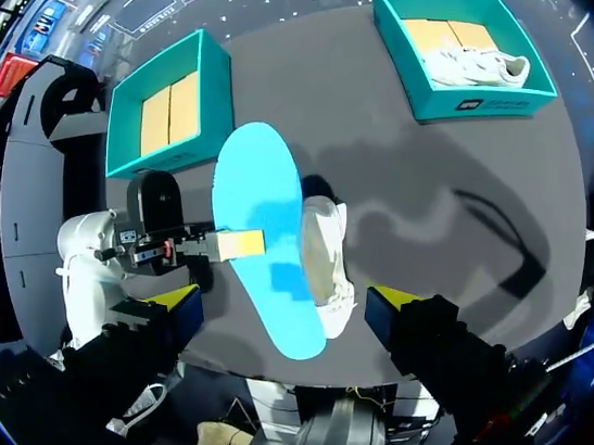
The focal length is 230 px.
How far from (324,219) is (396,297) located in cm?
27.9

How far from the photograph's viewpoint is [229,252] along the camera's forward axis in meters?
0.191

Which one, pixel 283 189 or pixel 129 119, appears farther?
pixel 129 119

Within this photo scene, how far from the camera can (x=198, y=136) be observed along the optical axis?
0.372 metres

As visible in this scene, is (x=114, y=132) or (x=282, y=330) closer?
(x=282, y=330)

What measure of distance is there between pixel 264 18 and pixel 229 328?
840 mm

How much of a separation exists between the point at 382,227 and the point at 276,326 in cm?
30.2

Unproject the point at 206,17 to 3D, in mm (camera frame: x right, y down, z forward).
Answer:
(-233, -541, 394)

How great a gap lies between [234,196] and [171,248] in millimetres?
80

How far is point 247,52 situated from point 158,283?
73.0 centimetres

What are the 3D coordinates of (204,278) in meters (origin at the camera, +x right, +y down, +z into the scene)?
(-0.237, 0.149, 0.554)

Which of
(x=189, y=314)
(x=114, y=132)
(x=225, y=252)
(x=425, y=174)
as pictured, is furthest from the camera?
(x=114, y=132)

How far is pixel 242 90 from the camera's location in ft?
1.615

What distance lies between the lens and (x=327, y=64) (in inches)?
17.12

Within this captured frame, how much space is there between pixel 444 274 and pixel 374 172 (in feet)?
0.862

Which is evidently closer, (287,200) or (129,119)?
(287,200)

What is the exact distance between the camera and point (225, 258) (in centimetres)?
19.0

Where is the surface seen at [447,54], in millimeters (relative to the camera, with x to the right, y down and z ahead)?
(311, -324, 292)

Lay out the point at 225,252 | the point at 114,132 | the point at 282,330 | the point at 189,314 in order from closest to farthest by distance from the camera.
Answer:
1. the point at 189,314
2. the point at 225,252
3. the point at 282,330
4. the point at 114,132

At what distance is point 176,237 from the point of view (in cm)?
20.0

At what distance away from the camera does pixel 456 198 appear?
15.26 inches

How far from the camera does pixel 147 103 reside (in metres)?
0.577

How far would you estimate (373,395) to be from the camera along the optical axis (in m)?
0.682
